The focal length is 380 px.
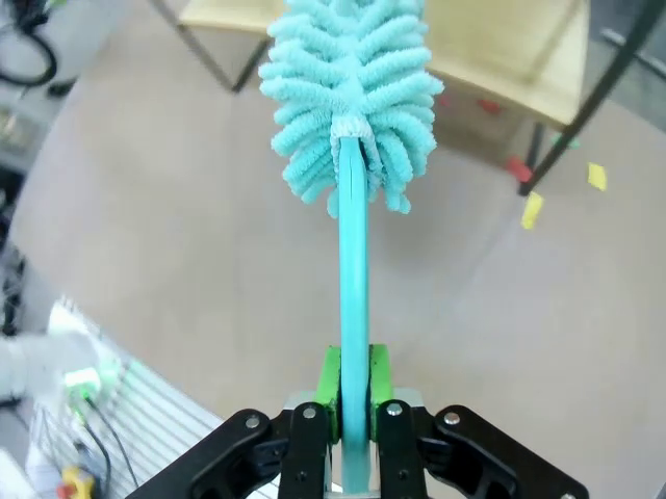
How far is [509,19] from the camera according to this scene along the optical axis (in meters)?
0.26

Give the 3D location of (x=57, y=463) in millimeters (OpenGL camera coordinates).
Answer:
(-652, -488, -622)

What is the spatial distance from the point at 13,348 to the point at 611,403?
873mm

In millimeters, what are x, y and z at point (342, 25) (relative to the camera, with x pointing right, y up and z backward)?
(4, 87, -122)

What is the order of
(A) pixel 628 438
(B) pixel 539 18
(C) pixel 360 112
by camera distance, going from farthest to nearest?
(A) pixel 628 438, (B) pixel 539 18, (C) pixel 360 112

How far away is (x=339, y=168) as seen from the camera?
123 millimetres

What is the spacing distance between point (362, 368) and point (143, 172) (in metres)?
0.50

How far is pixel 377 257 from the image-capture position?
415mm

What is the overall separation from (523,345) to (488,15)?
338mm

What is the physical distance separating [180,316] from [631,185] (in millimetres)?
605

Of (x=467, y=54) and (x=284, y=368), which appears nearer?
(x=467, y=54)

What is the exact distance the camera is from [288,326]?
0.42 meters

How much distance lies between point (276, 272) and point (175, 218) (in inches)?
6.50

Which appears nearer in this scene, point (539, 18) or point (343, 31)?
point (343, 31)

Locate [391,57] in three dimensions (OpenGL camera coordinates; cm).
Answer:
(2.1, 6.9, -11.6)

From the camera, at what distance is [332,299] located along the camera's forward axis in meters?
0.42

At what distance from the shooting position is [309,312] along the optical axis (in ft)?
1.38

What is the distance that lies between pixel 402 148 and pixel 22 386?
2.235 feet

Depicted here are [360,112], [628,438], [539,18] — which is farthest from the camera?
[628,438]

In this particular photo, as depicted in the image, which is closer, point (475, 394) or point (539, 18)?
point (539, 18)

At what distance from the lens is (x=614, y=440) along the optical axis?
326mm

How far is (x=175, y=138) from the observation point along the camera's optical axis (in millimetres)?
491

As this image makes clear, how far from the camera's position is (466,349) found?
38.2cm
